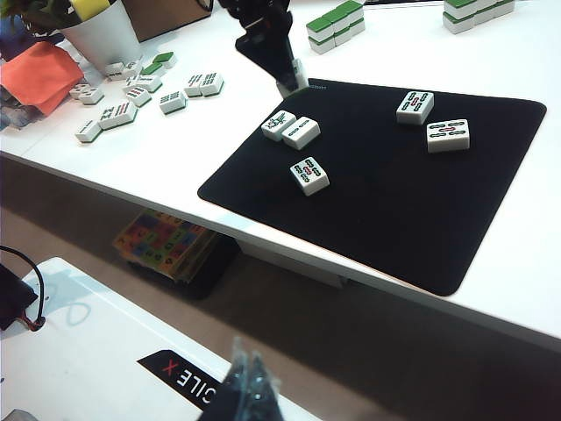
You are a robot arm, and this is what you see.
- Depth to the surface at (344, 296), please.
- Around 124.2 centimetres
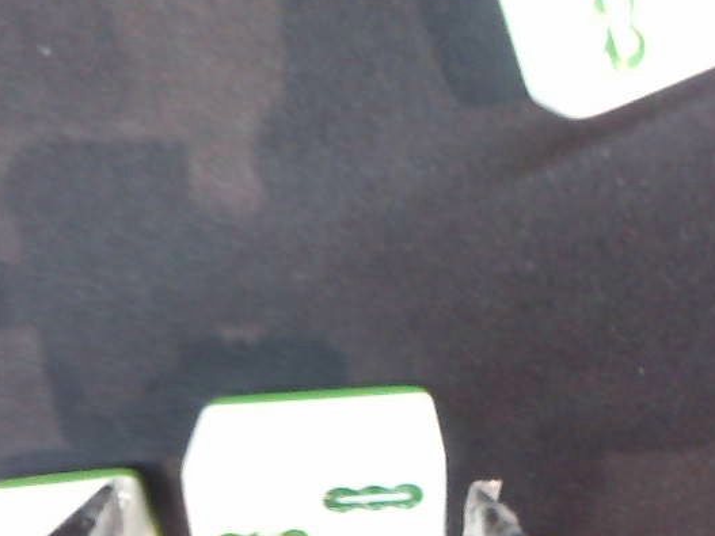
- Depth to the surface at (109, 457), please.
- Around 12.8 centimetres
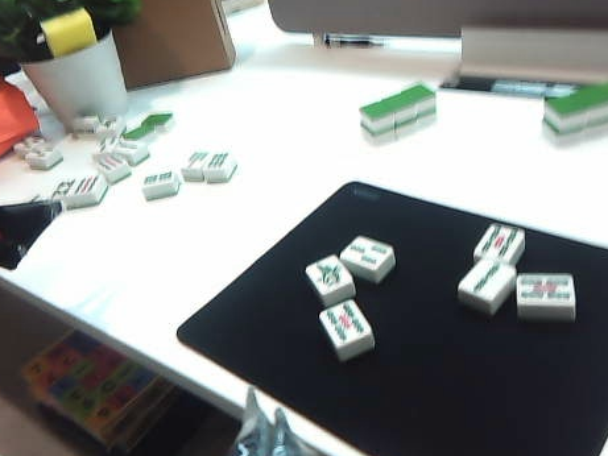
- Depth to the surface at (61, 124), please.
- Around 108.9 centimetres
